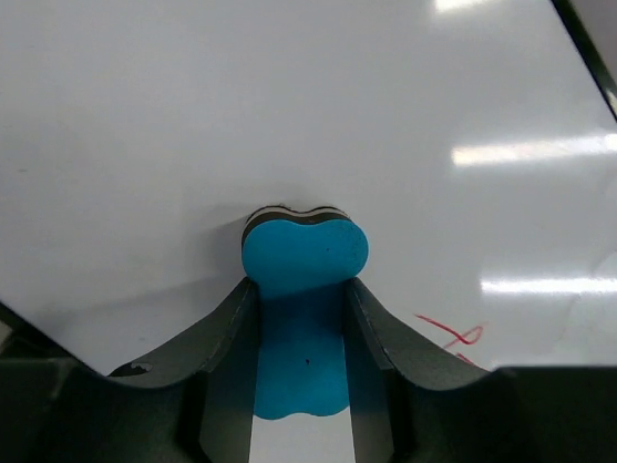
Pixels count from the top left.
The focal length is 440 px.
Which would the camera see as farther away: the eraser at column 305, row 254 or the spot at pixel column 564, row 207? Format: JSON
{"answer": "spot at pixel column 564, row 207"}
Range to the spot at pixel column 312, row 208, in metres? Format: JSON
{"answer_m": 0.143}
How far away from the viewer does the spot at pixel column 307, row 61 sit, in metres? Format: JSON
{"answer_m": 0.132}
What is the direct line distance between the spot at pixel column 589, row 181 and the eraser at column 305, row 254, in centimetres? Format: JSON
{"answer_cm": 10.7}
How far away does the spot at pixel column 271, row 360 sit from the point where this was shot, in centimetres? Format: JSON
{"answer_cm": 14.4}
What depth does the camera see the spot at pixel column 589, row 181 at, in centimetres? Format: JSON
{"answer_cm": 15.5}
